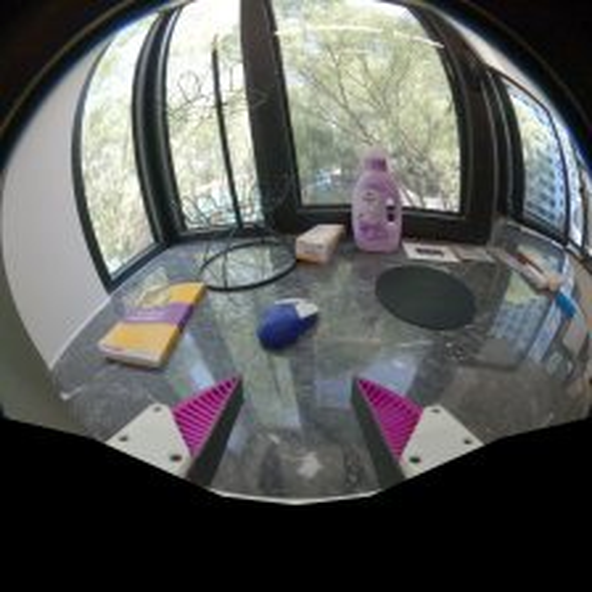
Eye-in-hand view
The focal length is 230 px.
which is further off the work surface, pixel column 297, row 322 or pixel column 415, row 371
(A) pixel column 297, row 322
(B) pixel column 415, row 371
(A) pixel column 297, row 322
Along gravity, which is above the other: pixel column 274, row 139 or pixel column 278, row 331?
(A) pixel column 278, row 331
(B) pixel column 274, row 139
(B) pixel column 274, row 139
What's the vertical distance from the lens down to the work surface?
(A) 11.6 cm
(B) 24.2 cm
(B) 24.2 cm
